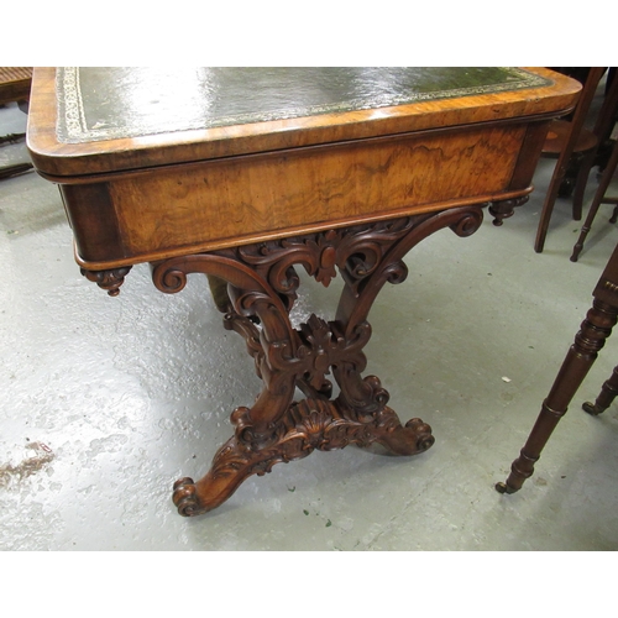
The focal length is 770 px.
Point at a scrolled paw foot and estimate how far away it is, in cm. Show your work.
Pixel: (186, 497)
Endpoints: (181, 478), (192, 516)
Size in the image = √((192 - 181)² + (516 - 478)²) = 40 px
Physical size ≈ 6.4 cm
Depth = focal length · physical size / size in the image = 770 · 6.4 / 40 = 123.2 cm
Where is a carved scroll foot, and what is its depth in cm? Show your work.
Pixel: (294, 446)
Endpoints: (176, 483), (418, 419)
Size in the image = √((418 - 176)² + (483 - 419)²) = 250 px
Physical size ≈ 41.9 cm
Depth = focal length · physical size / size in the image = 770 · 41.9 / 250 = 129.1 cm
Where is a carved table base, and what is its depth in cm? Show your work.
Pixel: (307, 345)
Endpoints: (203, 512), (377, 223)
Size in the image = √((377 - 203)² + (512 - 223)²) = 337 px
Physical size ≈ 53.6 cm
Depth = focal length · physical size / size in the image = 770 · 53.6 / 337 = 122.5 cm
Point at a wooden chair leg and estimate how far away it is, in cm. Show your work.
Pixel: (566, 156)
Endpoints: (534, 250), (596, 67)
Size in the image = √((596 - 534)² + (250 - 67)²) = 193 px
Physical size ≈ 44.5 cm
Depth = focal length · physical size / size in the image = 770 · 44.5 / 193 = 177.5 cm
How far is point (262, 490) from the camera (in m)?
1.34
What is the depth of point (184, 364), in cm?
157.9
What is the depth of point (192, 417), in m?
1.46
